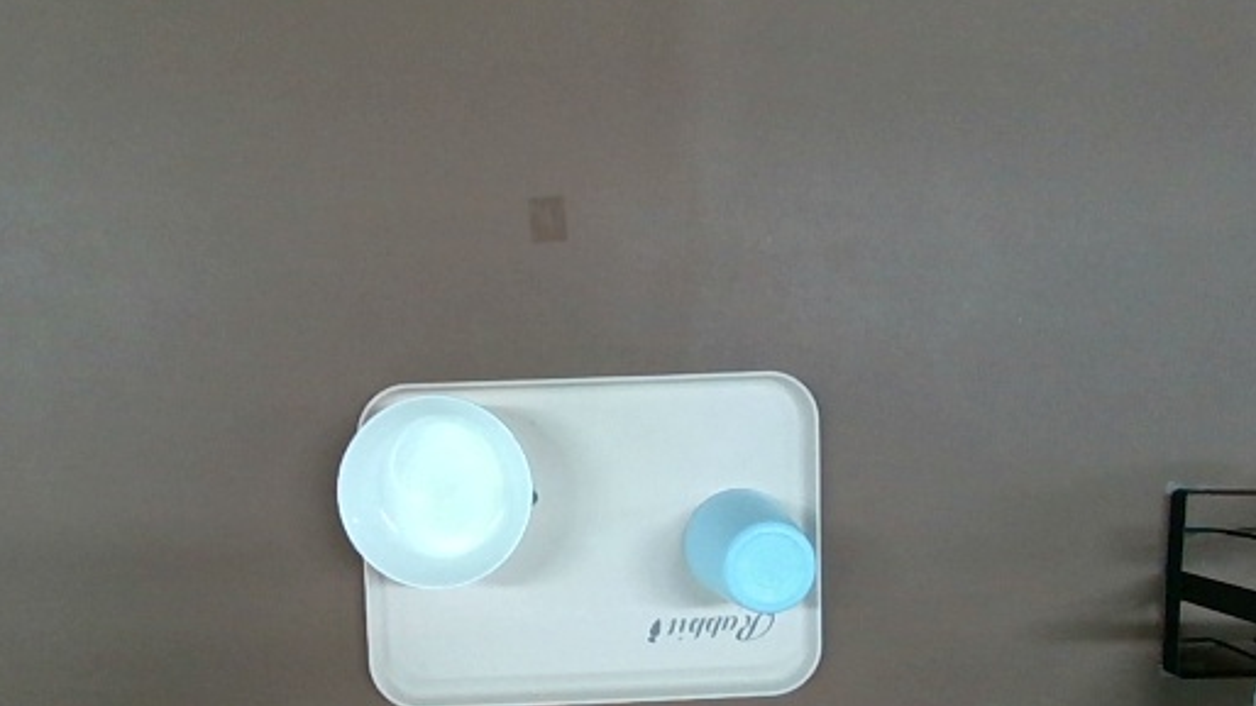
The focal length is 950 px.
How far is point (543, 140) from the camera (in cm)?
62.0
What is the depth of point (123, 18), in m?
0.608
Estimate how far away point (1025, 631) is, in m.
0.651
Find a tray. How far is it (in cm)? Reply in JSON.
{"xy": [597, 616], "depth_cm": 64.2}
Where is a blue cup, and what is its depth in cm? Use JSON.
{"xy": [748, 550], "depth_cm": 55.1}
